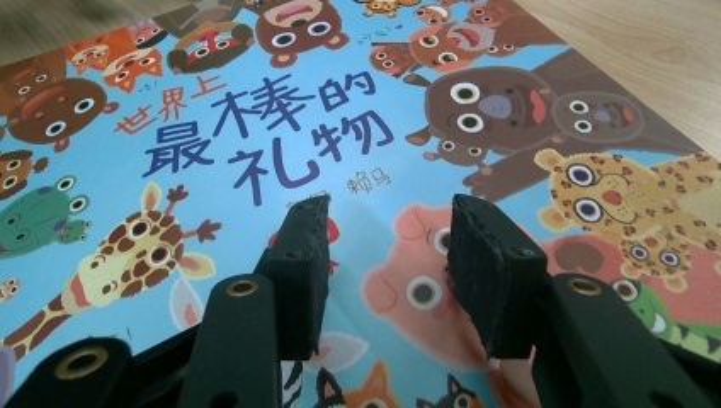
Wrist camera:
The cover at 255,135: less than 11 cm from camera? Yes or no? no
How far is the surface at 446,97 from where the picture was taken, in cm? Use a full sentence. The surface at 446,97 lies at roughly 14.8 cm from the camera.
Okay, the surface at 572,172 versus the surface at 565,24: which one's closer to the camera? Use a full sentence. Comparing how far the surface at 572,172 and the surface at 565,24 are from the camera, the nearer is the surface at 572,172.
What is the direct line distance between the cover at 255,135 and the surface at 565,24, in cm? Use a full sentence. From the cover at 255,135 to the surface at 565,24 it is 17.2 cm.
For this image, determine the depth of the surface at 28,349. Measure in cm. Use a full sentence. The z-distance from the camera to the surface at 28,349 is 11.2 cm.
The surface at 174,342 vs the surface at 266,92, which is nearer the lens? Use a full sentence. From the camera's viewpoint, the closer of the surface at 174,342 and the surface at 266,92 is the surface at 174,342.
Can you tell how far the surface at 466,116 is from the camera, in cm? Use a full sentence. Looking through the camera, the surface at 466,116 is about 14.1 cm away.
